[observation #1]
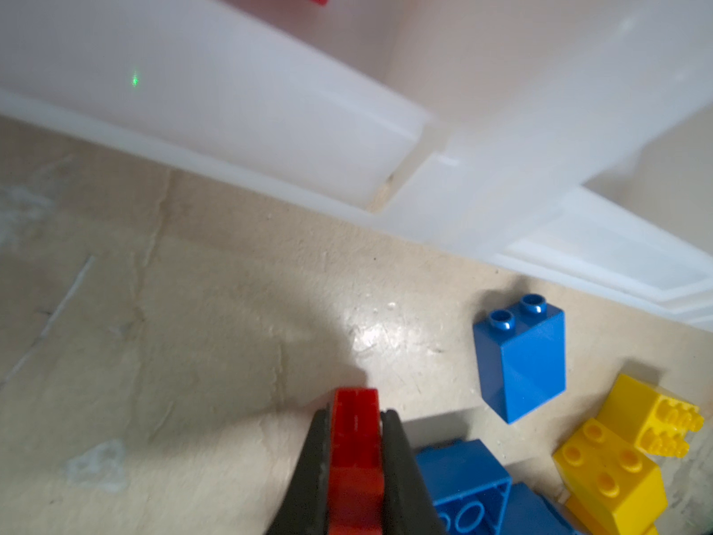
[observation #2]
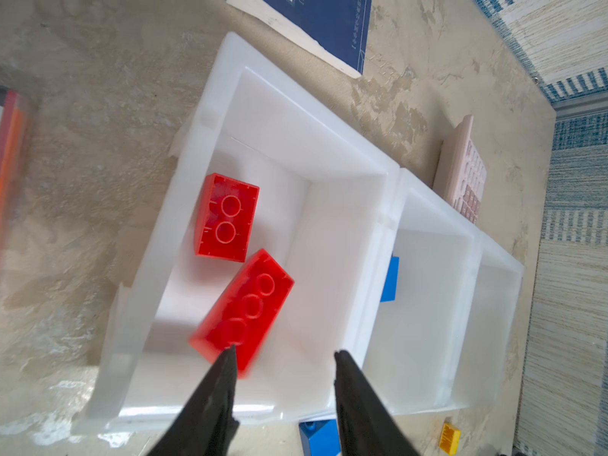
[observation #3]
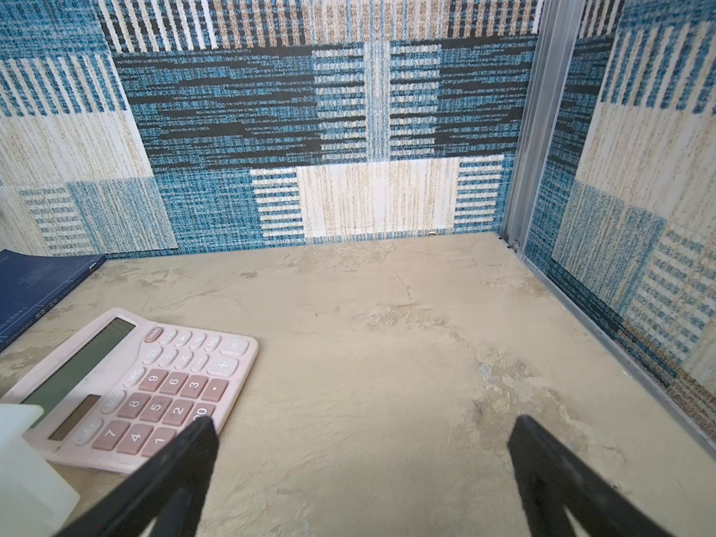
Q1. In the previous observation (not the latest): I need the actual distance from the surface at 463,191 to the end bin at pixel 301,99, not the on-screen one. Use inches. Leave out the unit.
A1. 11.4

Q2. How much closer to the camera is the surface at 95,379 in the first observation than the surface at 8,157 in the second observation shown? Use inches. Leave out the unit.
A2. 0.9

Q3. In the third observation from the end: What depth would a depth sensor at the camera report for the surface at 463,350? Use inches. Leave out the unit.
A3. 5.0

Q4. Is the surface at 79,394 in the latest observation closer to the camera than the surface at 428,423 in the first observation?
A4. no

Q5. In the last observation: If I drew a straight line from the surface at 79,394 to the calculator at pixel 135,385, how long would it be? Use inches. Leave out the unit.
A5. 1.4

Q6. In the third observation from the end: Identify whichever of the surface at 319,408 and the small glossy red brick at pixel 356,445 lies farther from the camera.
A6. surface at 319,408

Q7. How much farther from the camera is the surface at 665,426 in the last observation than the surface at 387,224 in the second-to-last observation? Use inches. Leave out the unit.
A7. 2.2

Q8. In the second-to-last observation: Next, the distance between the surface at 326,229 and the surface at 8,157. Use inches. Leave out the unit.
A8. 6.9

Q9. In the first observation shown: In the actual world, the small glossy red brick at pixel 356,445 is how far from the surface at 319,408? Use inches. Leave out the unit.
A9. 1.1

